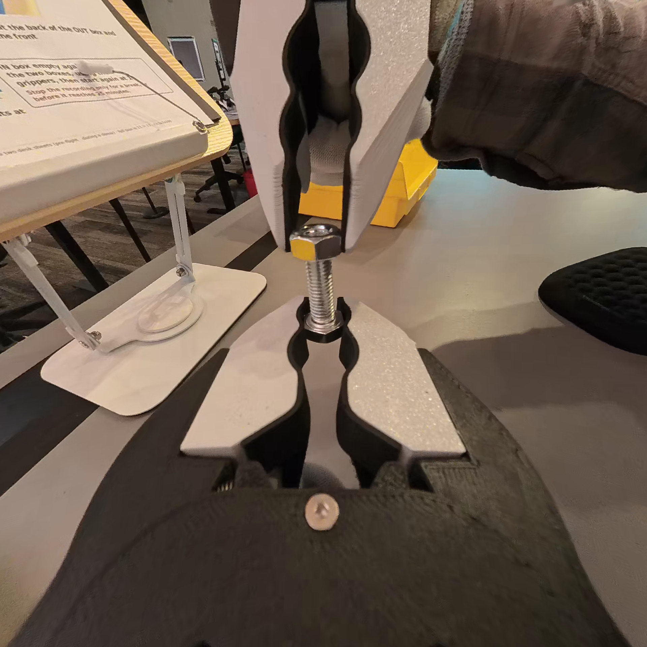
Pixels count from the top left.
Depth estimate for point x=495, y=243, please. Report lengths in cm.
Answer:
39.8
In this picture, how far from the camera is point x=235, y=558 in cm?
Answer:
4.3
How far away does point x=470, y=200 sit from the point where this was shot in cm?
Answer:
51.4
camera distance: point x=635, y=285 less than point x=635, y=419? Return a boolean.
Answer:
false
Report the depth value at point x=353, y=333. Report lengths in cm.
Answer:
10.0
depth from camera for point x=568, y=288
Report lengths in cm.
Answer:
28.7
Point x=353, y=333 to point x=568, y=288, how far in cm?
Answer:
31.3
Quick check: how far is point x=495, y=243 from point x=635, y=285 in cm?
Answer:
15.9
